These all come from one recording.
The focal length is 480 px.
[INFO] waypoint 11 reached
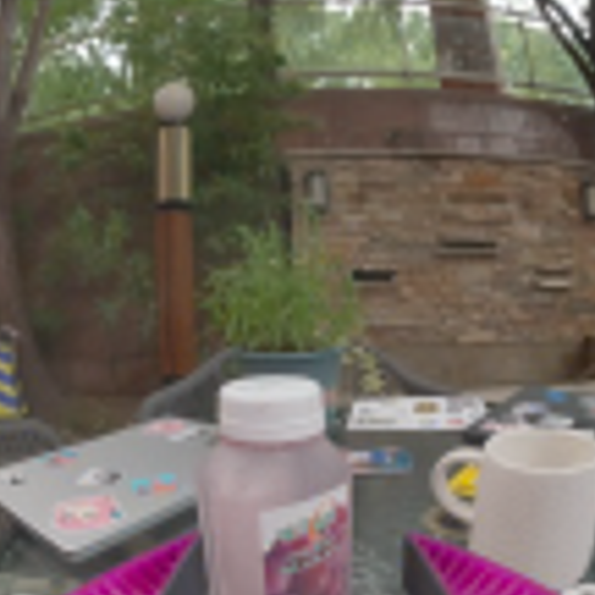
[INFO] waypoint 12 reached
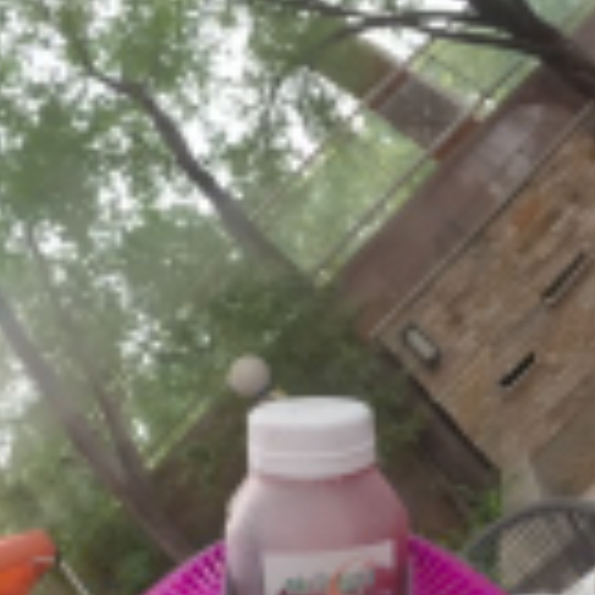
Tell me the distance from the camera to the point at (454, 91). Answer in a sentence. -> I'd say 3.48m.
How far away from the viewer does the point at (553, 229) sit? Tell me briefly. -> 3.16m or so.
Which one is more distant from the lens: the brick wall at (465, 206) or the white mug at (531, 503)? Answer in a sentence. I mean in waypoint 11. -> It's the brick wall.
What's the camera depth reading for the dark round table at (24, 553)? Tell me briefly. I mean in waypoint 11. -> About 0.31m from the camera.
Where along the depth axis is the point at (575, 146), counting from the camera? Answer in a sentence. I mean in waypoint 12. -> It's roughly 3.18m from the lens.
